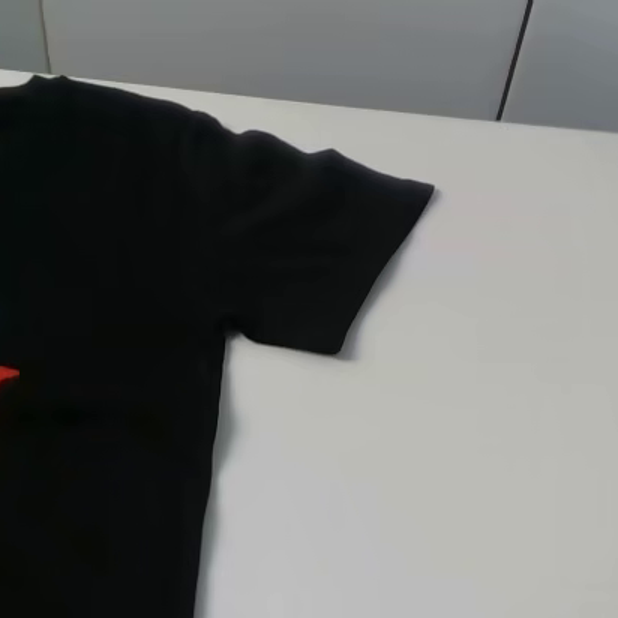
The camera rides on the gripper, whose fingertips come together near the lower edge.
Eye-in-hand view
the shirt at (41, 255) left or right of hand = left
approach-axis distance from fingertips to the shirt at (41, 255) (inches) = 16.3
